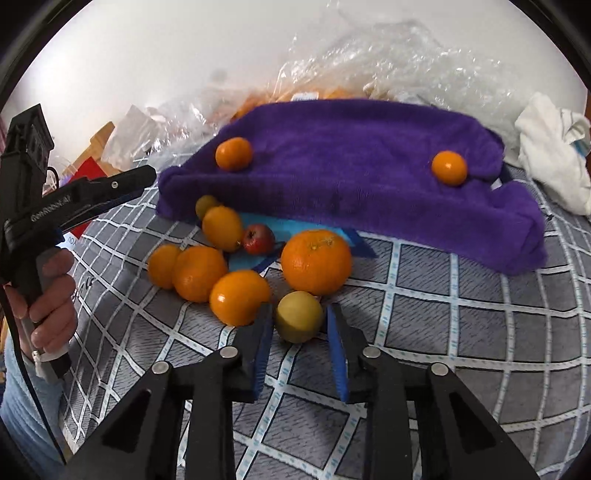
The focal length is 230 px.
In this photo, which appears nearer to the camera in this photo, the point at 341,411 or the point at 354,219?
the point at 341,411

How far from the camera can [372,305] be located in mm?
124

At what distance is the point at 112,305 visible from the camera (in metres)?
0.159

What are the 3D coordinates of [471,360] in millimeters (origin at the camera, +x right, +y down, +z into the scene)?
(94, 59, 87)

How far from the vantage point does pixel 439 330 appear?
10.5cm

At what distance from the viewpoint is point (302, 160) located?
0.747ft

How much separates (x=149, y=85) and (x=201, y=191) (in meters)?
0.623

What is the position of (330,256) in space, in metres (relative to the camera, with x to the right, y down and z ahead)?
(0.017, 0.003, 0.122)

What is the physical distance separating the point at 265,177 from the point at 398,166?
0.126 m

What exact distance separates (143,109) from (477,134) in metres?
0.879

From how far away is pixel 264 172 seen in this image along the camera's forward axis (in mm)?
227

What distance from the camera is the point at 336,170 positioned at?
206mm

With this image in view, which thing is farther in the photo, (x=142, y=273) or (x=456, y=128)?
(x=456, y=128)

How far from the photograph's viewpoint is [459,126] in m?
0.202

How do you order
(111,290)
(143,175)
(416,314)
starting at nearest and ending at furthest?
(416,314)
(143,175)
(111,290)

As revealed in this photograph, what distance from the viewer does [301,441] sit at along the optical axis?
8.4cm

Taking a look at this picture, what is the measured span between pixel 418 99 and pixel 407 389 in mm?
350

